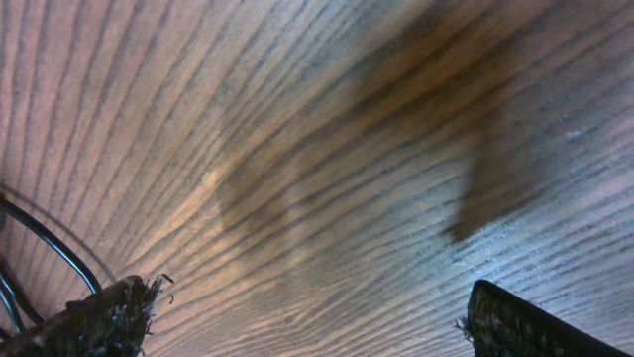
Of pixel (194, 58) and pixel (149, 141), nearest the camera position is pixel (194, 58).
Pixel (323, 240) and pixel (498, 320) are 0.06 m apart.
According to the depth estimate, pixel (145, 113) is 0.12 m from the camera.
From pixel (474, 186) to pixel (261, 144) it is 0.07 m.
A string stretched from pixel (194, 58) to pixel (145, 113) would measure 0.03 m.
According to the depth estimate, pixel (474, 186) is 0.10 m from the camera.
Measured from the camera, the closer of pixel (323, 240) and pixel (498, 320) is pixel (498, 320).
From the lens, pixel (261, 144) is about 0.11 m away.
